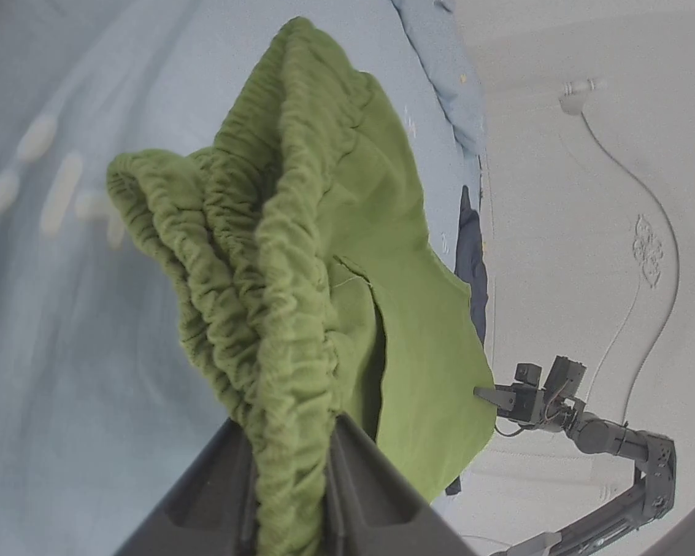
Of the spot at pixel (513, 83) and the spot at pixel (135, 445), the one with the larger depth is the spot at pixel (513, 83).
From the viewpoint of this photo, the spot at pixel (142, 66) is 9.4 cm away.
The depth of the spot at pixel (540, 35) is 124.1 cm.
The Euclidean distance from the spot at pixel (513, 83) to the spot at pixel (151, 15) measures 163.2 cm.
In this image, the spot at pixel (534, 78) is behind the spot at pixel (106, 239) by roughly 110.6 cm.
The camera's distance to the spot at pixel (151, 15) comes out to 9.2 cm.
From the spot at pixel (106, 239) to the spot at pixel (135, 445) it is 8.0 cm.
